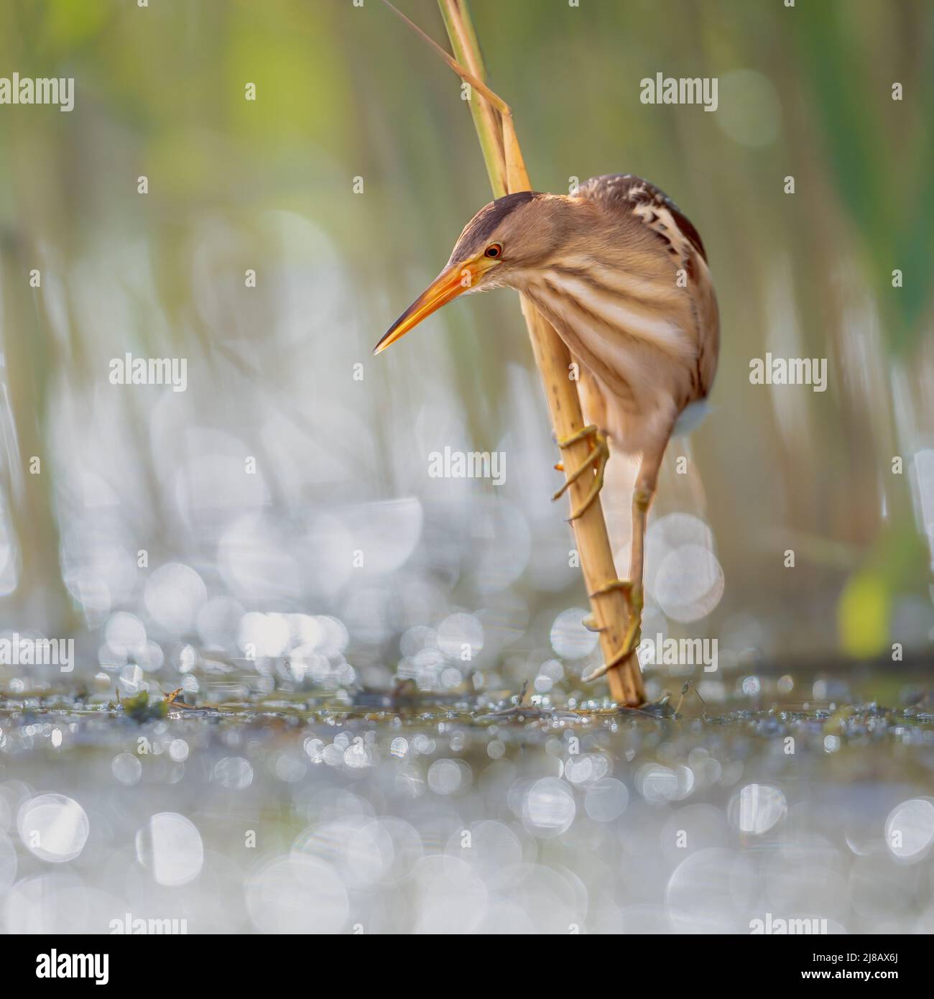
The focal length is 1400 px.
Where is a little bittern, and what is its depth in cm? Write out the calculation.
Location: (601, 318)
Endpoints: (549, 194), (637, 642)
Span in pixels = √((637 − 549)² + (642 − 194)²) = 457 px
Physical span ≈ 15.0 cm
Distance = focal length × physical span ÷ span in pixels = 1400 × 15.0 ÷ 457 = 46.0 cm
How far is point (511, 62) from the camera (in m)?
0.528
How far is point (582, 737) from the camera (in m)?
0.462
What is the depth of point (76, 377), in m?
0.546
